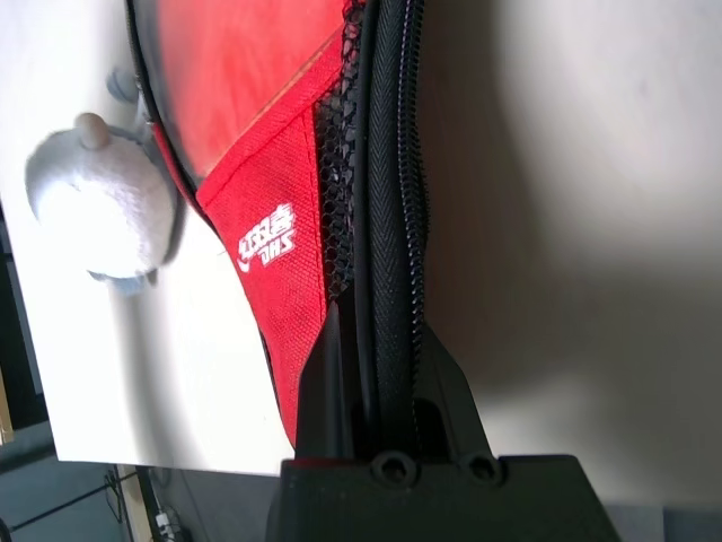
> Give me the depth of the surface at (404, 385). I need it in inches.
It's about 3 in away.
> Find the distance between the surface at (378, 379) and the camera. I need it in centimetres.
The depth is 9 cm.
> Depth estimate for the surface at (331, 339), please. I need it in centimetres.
Depth: 10 cm.
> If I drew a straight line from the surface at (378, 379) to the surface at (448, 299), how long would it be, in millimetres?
My estimate is 86 mm.
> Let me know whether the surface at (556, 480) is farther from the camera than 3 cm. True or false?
true
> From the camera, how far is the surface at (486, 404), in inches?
Its depth is about 6 in.
